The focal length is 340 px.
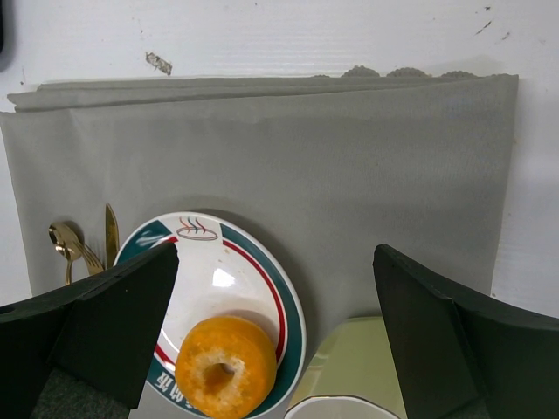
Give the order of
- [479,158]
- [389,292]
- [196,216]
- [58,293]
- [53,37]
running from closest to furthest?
[58,293] → [389,292] → [479,158] → [196,216] → [53,37]

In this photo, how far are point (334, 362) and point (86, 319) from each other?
0.157 m

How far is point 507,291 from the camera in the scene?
0.243 metres

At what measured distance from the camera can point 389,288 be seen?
12.4cm

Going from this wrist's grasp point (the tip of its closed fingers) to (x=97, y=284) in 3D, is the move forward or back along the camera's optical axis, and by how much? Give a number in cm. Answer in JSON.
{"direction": "back", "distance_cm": 5.3}

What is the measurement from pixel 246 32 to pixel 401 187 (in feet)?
0.566

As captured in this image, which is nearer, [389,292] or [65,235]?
[389,292]

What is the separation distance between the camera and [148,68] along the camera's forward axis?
310 mm

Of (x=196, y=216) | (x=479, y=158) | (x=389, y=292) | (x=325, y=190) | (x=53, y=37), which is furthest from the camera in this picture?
(x=53, y=37)

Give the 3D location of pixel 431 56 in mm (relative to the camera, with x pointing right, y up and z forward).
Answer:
(99, 104, 235)

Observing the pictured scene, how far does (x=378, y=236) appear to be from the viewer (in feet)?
0.850

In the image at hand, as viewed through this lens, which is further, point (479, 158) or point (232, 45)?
point (232, 45)

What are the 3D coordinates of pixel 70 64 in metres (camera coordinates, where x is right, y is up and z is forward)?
(-0.216, 0.142, 0.338)

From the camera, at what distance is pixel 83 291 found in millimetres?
91

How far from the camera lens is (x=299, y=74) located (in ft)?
0.874

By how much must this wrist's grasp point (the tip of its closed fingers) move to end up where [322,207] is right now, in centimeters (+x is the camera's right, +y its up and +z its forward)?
(3.4, 1.9, 12.1)

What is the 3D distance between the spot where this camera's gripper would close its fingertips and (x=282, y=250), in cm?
14.1

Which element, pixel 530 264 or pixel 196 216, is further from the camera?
pixel 196 216

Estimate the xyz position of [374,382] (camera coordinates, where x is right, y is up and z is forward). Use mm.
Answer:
(47, -94, 182)

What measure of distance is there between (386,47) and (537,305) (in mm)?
212

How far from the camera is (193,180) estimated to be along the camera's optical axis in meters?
0.304

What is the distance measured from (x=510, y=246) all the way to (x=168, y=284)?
0.228 meters

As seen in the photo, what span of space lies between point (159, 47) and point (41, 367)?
296 millimetres

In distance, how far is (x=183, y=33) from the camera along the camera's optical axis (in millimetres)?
292

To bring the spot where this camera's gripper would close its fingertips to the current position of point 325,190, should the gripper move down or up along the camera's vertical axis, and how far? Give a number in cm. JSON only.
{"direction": "up", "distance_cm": 3.2}

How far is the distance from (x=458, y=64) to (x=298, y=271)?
19.3cm

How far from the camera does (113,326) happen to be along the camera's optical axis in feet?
0.326
